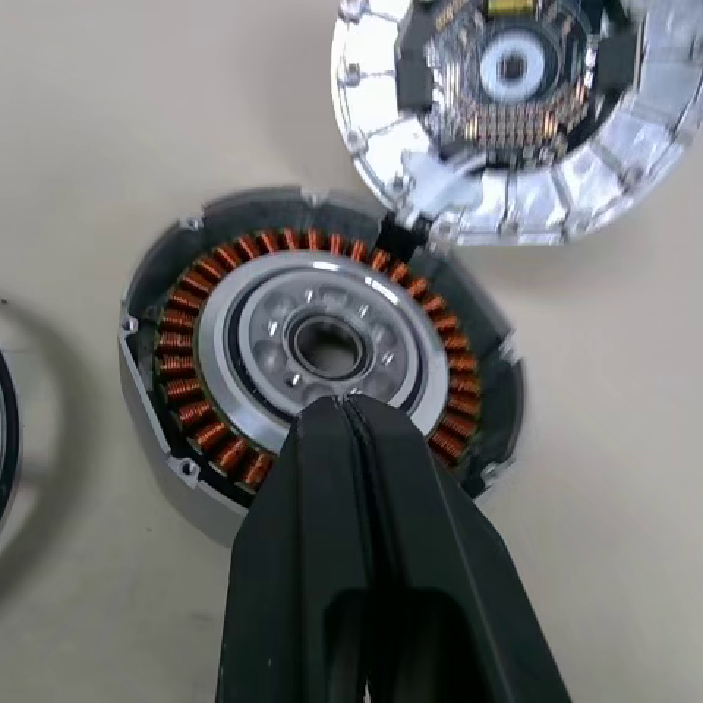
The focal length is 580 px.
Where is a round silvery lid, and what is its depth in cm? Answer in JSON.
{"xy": [503, 120], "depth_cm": 14.7}
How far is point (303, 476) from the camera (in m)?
0.07
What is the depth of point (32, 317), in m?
0.15
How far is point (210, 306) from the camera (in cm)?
13.3
